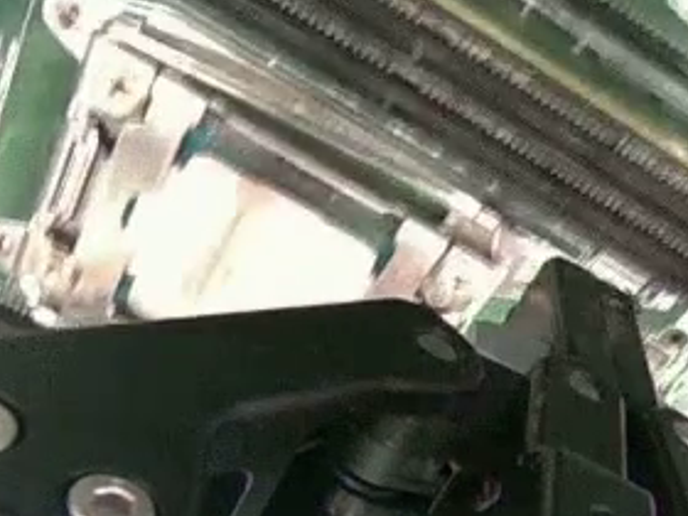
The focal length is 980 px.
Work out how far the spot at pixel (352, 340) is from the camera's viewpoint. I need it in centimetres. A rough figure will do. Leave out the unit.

11

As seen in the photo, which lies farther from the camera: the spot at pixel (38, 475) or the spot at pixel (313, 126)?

spot at pixel (313, 126)

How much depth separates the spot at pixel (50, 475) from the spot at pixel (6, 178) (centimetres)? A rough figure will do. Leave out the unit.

14

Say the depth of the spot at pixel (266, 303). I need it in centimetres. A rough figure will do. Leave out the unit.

20

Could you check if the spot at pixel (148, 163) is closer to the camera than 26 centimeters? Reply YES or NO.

YES.

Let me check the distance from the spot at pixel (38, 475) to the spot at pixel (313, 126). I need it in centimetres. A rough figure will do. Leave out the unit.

12

